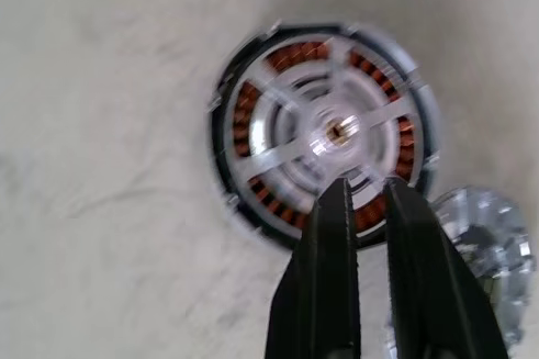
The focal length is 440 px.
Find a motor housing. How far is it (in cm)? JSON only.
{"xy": [324, 132], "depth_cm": 15.5}
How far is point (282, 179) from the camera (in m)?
0.15
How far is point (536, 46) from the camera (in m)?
0.24
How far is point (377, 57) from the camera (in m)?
0.17
